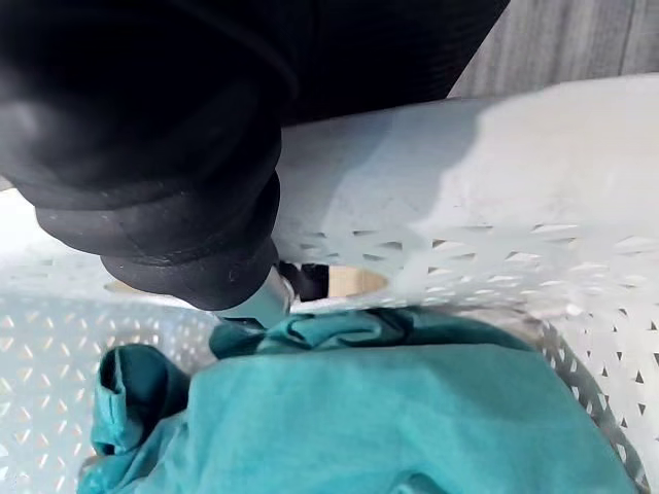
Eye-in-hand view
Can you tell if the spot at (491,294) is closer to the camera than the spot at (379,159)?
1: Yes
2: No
2
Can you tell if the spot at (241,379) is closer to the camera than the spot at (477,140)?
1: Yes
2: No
2
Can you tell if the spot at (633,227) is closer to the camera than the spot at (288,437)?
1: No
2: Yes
2
